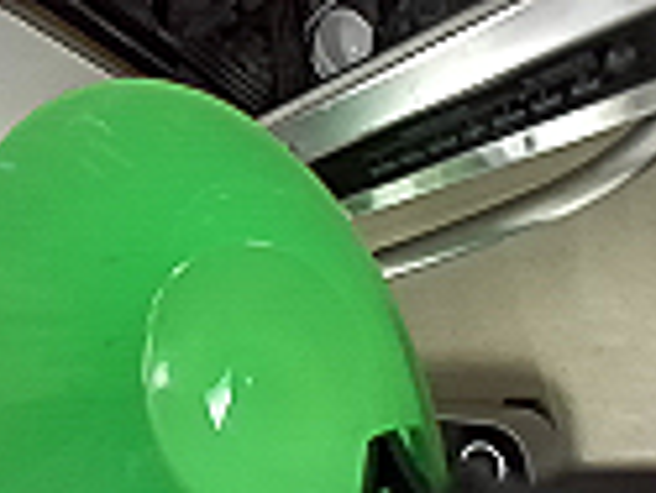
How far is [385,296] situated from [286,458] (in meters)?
0.088

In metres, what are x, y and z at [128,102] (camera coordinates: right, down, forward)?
(-0.063, -0.046, 0.152)

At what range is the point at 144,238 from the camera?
18.6cm

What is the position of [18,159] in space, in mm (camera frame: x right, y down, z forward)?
(-108, -30, 167)

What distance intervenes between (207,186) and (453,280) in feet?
2.762

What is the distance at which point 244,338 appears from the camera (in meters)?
0.189

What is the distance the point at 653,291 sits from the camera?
0.758 m

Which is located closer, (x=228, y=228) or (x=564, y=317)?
(x=228, y=228)

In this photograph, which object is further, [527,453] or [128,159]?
[527,453]

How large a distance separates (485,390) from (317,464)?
0.777m

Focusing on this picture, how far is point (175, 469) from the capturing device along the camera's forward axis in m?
0.195

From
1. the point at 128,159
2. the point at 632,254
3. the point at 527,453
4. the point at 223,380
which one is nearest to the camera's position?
the point at 128,159

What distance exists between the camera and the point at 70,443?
0.188 metres

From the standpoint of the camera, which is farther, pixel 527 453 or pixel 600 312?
pixel 600 312

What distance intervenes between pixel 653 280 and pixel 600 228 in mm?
118

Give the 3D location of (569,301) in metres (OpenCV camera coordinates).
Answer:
(0.421, 0.096, 0.821)

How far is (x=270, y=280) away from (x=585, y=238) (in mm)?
806

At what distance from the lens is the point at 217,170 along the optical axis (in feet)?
0.516

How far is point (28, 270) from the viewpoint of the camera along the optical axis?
17.9cm

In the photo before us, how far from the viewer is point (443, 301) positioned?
3.114 feet

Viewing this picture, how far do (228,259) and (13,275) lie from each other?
7.9cm

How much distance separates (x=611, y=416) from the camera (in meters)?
0.749

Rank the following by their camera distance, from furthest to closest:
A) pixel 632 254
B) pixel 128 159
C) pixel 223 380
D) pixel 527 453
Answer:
pixel 632 254 → pixel 527 453 → pixel 223 380 → pixel 128 159
